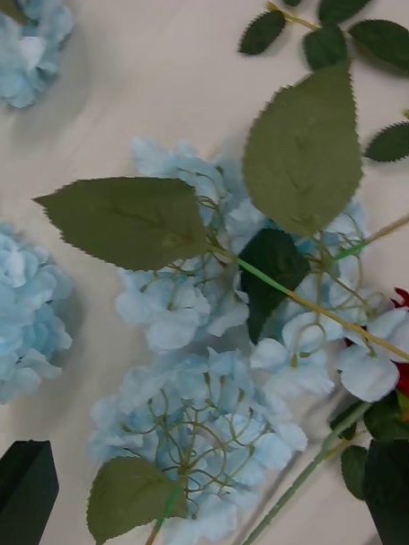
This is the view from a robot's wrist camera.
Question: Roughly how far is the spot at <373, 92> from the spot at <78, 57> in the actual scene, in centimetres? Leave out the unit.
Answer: 28.3

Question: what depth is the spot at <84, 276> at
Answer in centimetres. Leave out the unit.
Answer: 34.7

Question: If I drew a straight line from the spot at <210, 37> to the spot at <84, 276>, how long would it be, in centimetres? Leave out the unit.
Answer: 25.6

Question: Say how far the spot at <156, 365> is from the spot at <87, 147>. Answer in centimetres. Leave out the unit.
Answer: 22.3

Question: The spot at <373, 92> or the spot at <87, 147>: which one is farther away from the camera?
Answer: spot at <87, 147>

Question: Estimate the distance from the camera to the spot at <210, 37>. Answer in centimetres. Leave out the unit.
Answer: 32.7

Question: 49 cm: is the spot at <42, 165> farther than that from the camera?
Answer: No

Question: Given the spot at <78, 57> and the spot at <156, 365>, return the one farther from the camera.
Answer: spot at <78, 57>

